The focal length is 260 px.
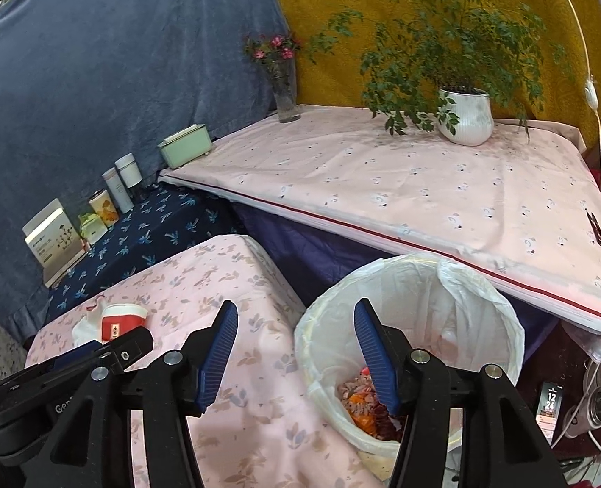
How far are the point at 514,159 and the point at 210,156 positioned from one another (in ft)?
3.151

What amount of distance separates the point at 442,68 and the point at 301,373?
28.95 inches

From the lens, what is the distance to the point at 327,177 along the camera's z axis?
53.1cm

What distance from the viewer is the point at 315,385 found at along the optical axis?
9.17 inches

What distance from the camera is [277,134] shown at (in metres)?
0.912

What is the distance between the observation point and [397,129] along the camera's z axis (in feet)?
1.904

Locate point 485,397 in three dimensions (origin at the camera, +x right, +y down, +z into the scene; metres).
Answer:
(0.056, 0.046, 0.054)

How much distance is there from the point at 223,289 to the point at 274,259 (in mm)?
551

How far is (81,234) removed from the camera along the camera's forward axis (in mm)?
759

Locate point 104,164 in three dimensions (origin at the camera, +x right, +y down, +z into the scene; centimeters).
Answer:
(-76.9, -31.2, 78.7)

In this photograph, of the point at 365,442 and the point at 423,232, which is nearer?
the point at 365,442

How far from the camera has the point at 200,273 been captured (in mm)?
439

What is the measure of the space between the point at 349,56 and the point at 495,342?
1026mm

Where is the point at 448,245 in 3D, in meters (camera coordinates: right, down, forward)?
(0.195, 0.003, 0.308)

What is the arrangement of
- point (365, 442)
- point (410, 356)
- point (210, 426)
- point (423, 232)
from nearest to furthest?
point (410, 356)
point (365, 442)
point (210, 426)
point (423, 232)

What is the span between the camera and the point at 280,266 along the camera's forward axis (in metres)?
0.935

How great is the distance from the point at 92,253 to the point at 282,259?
2.243ft

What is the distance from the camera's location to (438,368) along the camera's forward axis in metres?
0.070

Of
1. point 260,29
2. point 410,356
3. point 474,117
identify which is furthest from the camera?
point 260,29

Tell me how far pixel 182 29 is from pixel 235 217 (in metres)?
0.857

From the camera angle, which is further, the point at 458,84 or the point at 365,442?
the point at 458,84

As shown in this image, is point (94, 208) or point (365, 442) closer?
point (365, 442)

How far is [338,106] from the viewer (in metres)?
1.071
